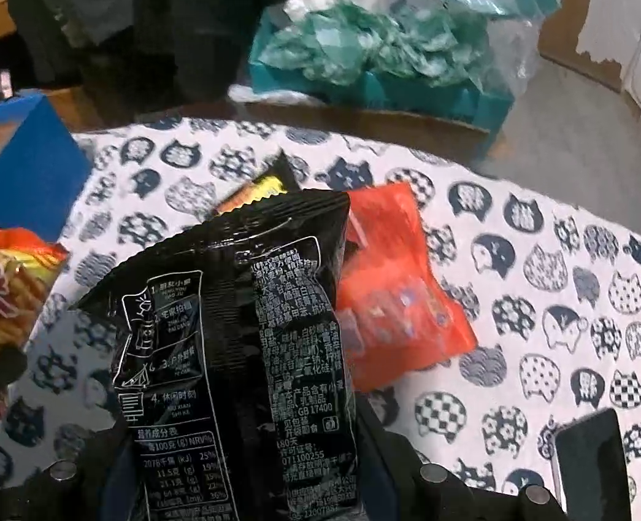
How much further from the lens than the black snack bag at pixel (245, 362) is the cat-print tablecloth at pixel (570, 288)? The cat-print tablecloth at pixel (570, 288) is more remote from the camera than the black snack bag at pixel (245, 362) by 18.5 centimeters.
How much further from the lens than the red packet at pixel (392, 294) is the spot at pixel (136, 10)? The spot at pixel (136, 10) is more remote from the camera than the red packet at pixel (392, 294) by 23.0 centimeters.
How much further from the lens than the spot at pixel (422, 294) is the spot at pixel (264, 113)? The spot at pixel (264, 113) is more remote from the camera than the spot at pixel (422, 294) by 23.6 centimeters.
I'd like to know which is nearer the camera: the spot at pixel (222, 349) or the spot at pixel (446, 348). Of the spot at pixel (222, 349) and the spot at pixel (446, 348), the shallower in depth is the spot at pixel (222, 349).
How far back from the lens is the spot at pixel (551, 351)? Looking through the camera, the spot at pixel (551, 351) is about 25.7 centimeters away.
